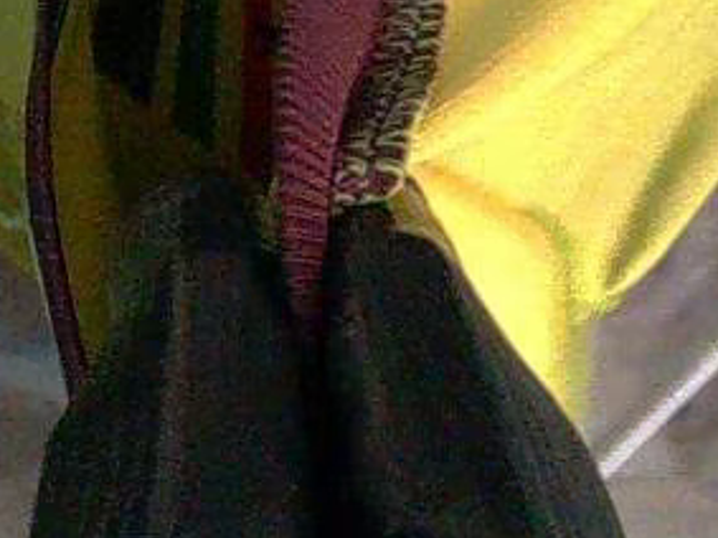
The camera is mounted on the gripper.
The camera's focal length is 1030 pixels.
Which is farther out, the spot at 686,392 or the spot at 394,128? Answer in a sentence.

Of the pair the spot at 686,392 and the spot at 394,128, the one farther out is the spot at 686,392.

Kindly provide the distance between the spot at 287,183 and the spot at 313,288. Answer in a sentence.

The spot at 287,183 and the spot at 313,288 are 0.008 m apart.

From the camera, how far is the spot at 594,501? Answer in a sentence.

The distance from the camera to the spot at 594,501 comes out to 0.068 m.

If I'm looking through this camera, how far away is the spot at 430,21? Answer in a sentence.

The z-distance from the camera to the spot at 430,21 is 0.082 m.

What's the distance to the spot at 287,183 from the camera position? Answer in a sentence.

From where the picture was taken, the spot at 287,183 is about 0.077 m away.

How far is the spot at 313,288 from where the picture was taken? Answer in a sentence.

The spot at 313,288 is at a depth of 0.076 m.

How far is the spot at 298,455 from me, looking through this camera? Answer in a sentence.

By my estimate, the spot at 298,455 is 0.065 m from the camera.

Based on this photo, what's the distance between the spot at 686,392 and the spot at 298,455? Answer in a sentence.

distance from the spot at 686,392 to the spot at 298,455 is roughly 0.788 m

